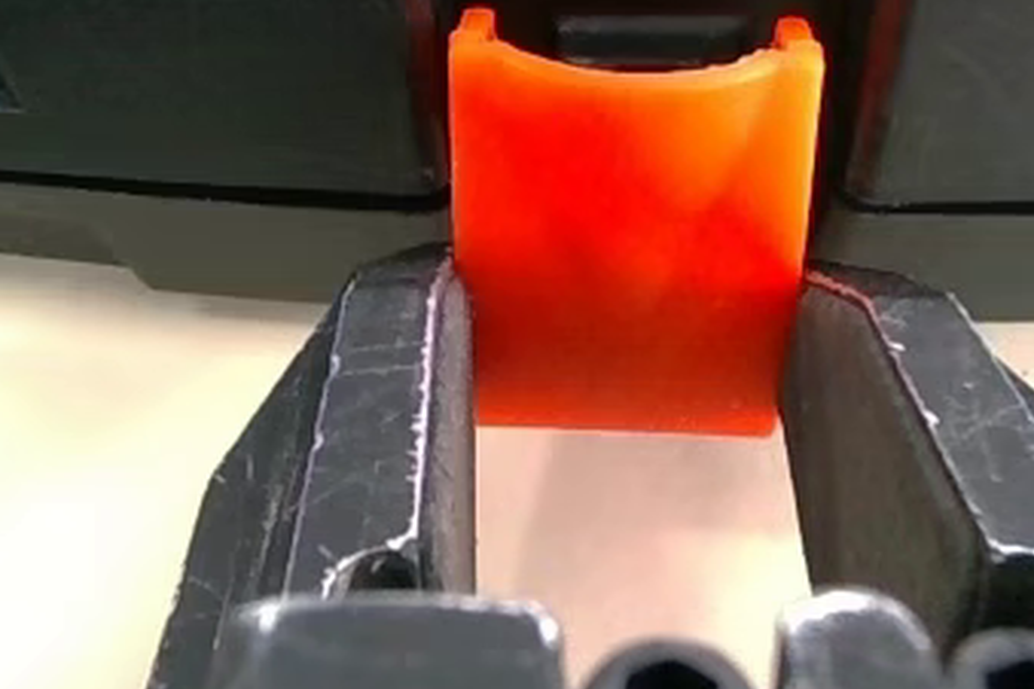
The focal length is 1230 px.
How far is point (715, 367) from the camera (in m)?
0.102
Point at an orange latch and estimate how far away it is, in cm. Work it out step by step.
Location: (629, 205)
Edges: (457, 217), (807, 227)
Size in the image = √((807 − 457)² + (227 − 217)²) = 350 px
Physical size ≈ 2.7 cm
Depth = focal length × physical size / size in the image = 1230 × 2.7 / 350 = 9.5 cm
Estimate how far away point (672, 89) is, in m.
0.088
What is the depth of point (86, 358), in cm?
14.0
